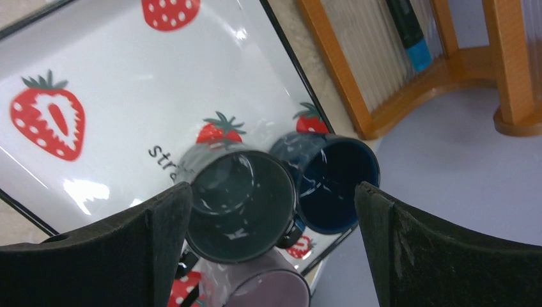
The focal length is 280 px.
Which way should I jog the tool to line it up with the strawberry tray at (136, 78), left or right? Answer: left
how much further forward from fingertips to the strawberry tray
I need it in centimetres. A rough figure will do. Number only. Answer: 12
